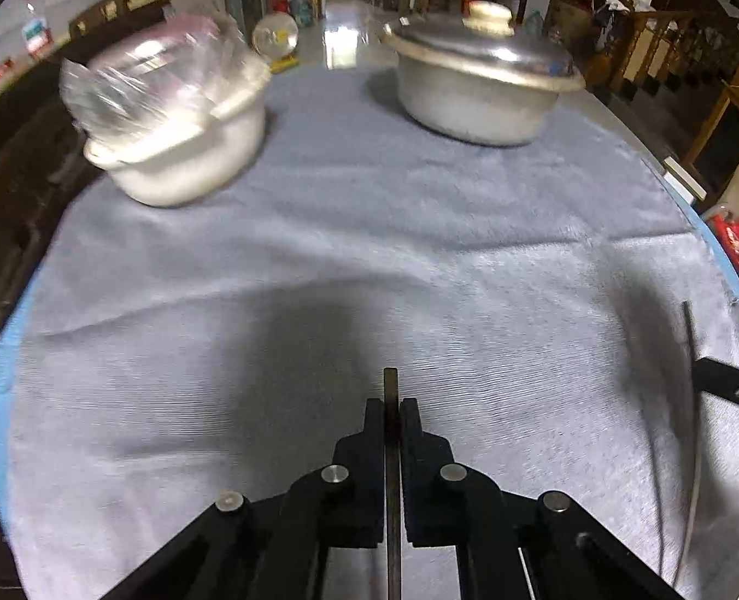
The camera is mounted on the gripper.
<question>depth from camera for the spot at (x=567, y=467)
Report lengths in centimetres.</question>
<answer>15.4 centimetres</answer>
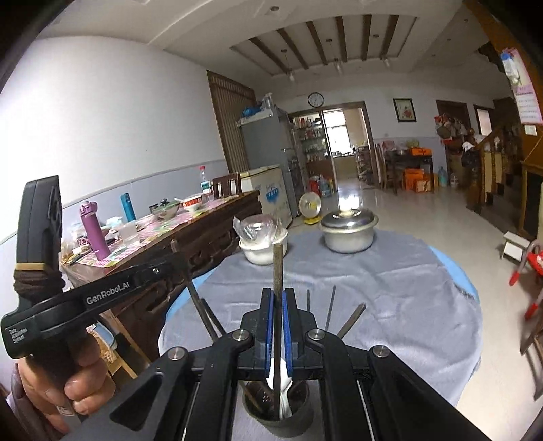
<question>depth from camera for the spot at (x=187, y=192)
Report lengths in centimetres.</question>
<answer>199.4 centimetres</answer>
